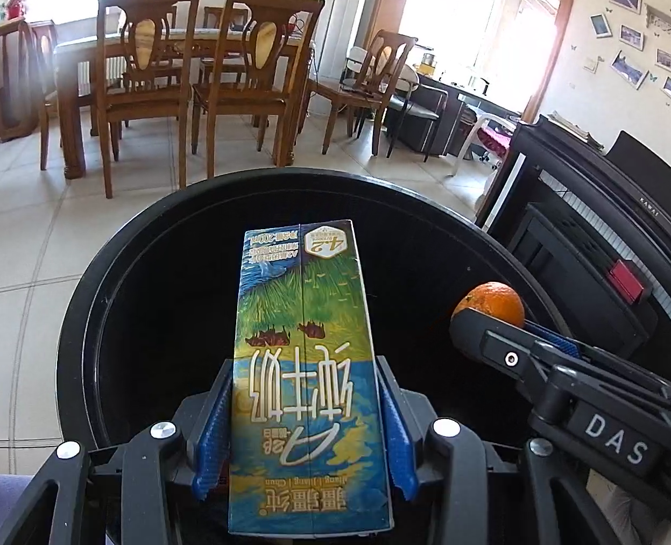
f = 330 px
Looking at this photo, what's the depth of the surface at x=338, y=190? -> Roughly 27 cm.
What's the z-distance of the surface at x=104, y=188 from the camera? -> Roughly 133 cm.
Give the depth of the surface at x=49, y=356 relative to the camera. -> Roughly 68 cm.
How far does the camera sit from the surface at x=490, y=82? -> Roughly 319 cm.
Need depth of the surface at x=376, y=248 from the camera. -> Roughly 29 cm.
